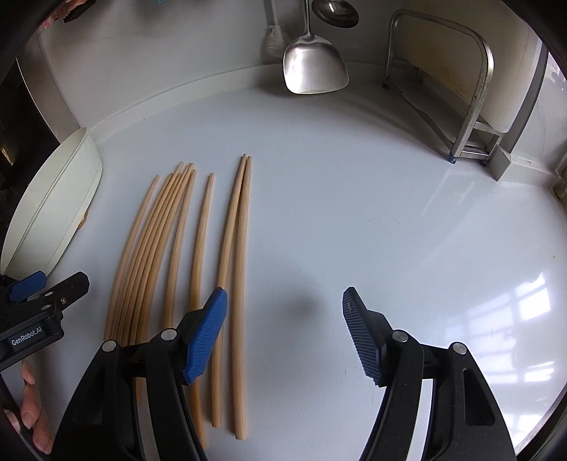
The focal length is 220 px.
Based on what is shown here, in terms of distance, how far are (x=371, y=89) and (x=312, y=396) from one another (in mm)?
421

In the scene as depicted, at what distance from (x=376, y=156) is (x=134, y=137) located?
38.9 cm

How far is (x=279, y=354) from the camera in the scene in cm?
12.5

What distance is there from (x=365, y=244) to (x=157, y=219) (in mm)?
185

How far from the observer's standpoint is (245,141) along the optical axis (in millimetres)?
230

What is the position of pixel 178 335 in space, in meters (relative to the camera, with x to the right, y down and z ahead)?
(-0.041, 0.037, 0.071)

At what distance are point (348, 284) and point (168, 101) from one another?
437mm

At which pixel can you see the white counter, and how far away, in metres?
(390,213), 0.167 metres

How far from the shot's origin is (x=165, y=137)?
0.867 ft

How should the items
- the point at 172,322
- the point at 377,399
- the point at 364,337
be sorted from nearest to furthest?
the point at 364,337 → the point at 377,399 → the point at 172,322

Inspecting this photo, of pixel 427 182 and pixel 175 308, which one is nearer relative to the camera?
pixel 175 308

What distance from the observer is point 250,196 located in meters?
0.187

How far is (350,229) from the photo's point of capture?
0.163 metres

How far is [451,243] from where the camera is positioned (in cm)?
14.7

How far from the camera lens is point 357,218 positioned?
16.7 cm

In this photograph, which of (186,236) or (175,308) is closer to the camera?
(175,308)

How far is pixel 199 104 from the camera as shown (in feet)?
1.011

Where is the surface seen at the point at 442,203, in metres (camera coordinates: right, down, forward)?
(0.151, -0.036, 0.166)

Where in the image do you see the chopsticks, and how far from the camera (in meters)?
[198,255], 0.160 meters
